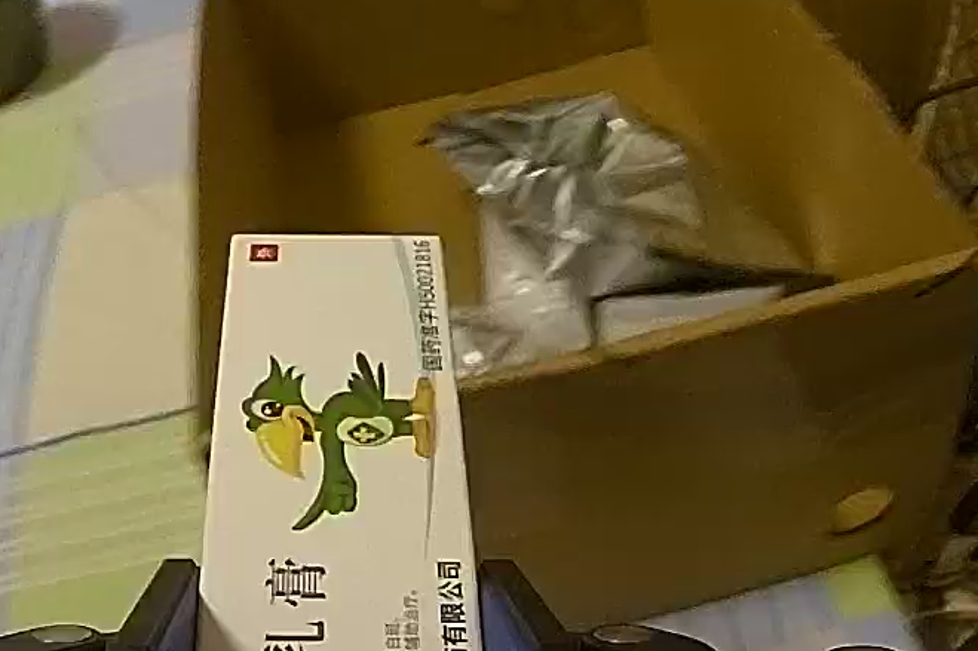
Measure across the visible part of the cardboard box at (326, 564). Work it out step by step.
Actual span ≈ 3.5 cm
Endpoints: (201, 564), (474, 564)
Span in the image = 474 - 201 = 273 px
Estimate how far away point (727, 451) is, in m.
0.291
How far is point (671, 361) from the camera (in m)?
0.264
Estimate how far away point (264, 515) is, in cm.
14.6
